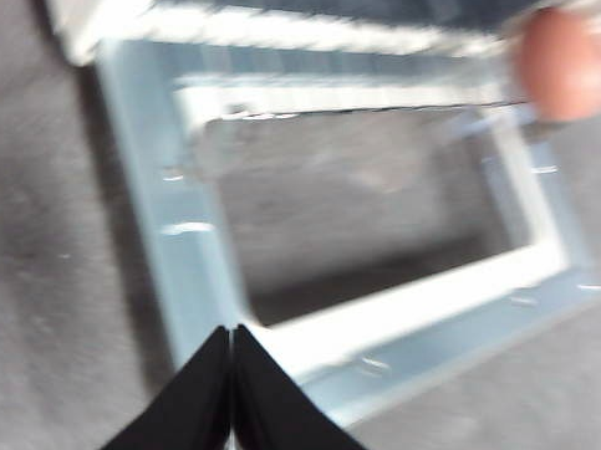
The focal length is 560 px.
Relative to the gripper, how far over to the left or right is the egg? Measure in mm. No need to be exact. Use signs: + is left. -181
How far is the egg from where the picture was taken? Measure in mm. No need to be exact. 311
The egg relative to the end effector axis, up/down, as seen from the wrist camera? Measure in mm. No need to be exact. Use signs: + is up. 36
